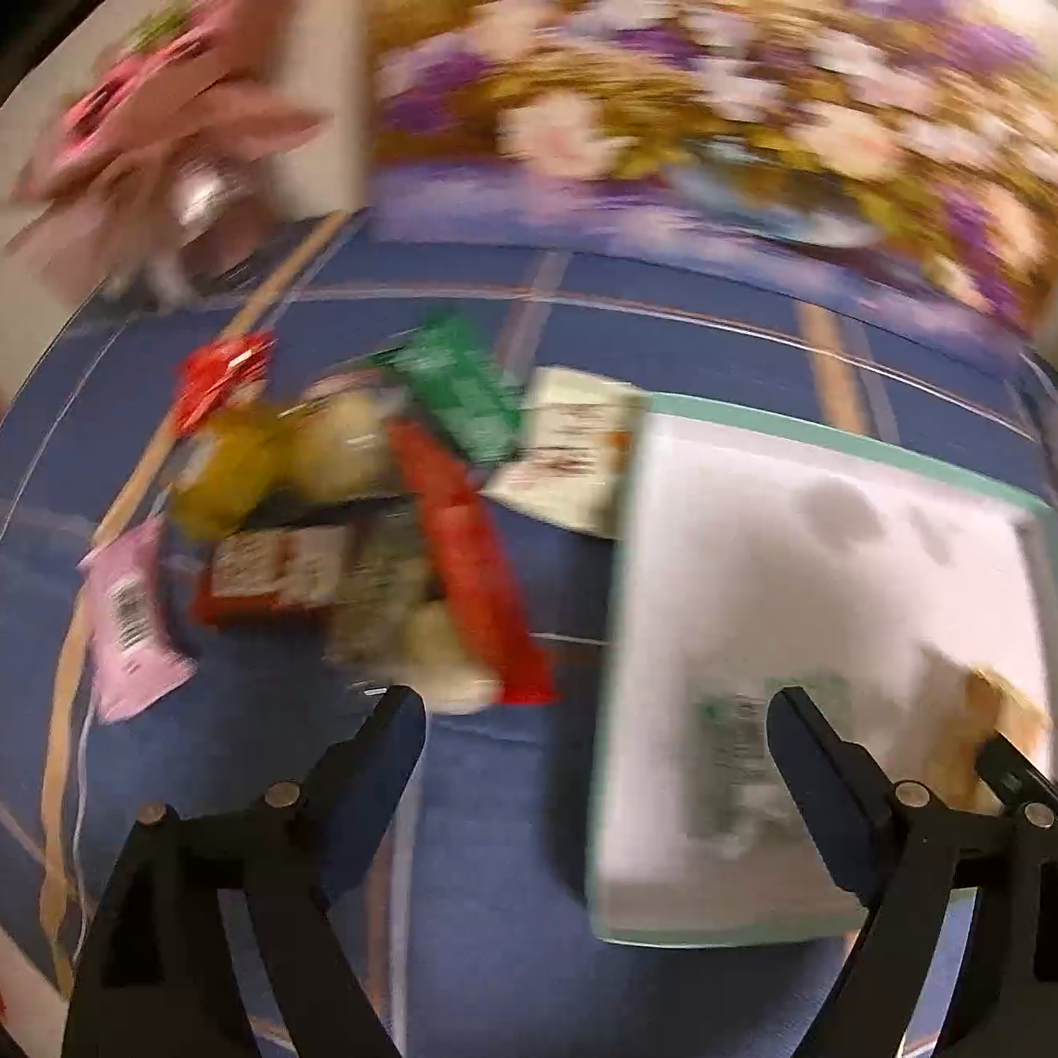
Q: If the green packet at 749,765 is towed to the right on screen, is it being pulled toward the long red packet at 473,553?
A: No
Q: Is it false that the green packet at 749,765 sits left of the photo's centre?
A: Yes
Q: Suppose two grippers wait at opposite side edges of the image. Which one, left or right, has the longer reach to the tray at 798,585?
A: Left
